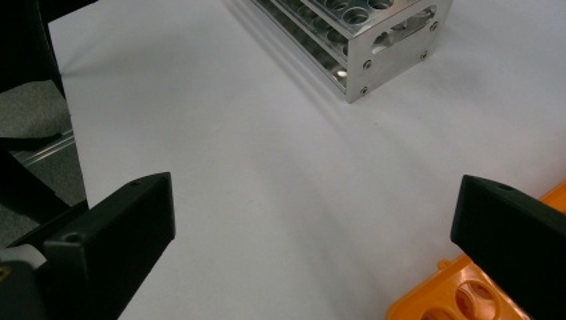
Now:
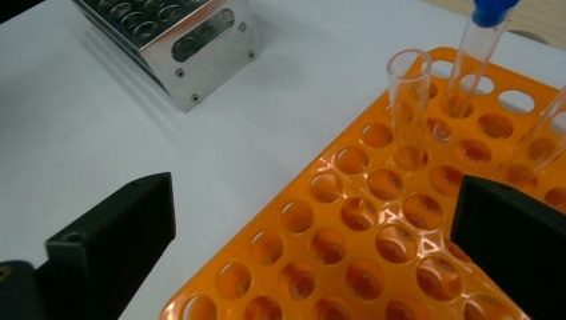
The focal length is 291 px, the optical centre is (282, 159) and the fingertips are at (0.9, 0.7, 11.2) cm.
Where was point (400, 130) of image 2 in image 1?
out of view
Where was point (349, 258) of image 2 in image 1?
out of view
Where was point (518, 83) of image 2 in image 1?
out of view
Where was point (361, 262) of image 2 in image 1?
out of view
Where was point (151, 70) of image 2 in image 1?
[341, 56]
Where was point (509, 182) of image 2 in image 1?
out of view
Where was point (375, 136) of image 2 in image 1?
out of view
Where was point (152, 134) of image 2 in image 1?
[315, 118]
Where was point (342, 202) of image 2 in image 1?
out of view
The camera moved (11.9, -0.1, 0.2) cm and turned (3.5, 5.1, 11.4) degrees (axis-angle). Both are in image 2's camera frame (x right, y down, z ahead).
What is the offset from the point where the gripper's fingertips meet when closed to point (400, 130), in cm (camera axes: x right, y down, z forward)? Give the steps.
Same point in image 1: out of view, so can't triangulate
Depth by eye ~ 13.4 cm
Right of the camera = (x - centre x) * depth / focal length = (400 - 282) * 13.4 / 291 = 5.4 cm
Down from the camera = (y - centre y) * depth / focal length = (130 - 159) * 13.4 / 291 = -1.3 cm
Offset = (right, down, depth) - fingertips = (5.4, -1.3, 13.4) - (0.9, 0.7, 11.2) = (4.5, -2.0, 2.2) cm
Would the fingertips close on that exact spot? no
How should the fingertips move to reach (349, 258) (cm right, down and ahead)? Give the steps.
Same point in image 1: out of view, so can't triangulate
Depth by eye ~ 13.9 cm
Right of the camera = (x - centre x) * depth / focal length = (349 - 282) * 13.9 / 291 = 3.2 cm
Down from the camera = (y - centre y) * depth / focal length = (258 - 159) * 13.9 / 291 = 4.7 cm
Offset = (right, down, depth) - fingertips = (3.2, 4.7, 13.9) - (0.9, 0.7, 11.2) = (2.3, 4.0, 2.7) cm
Would the fingertips close on that exact spot? no
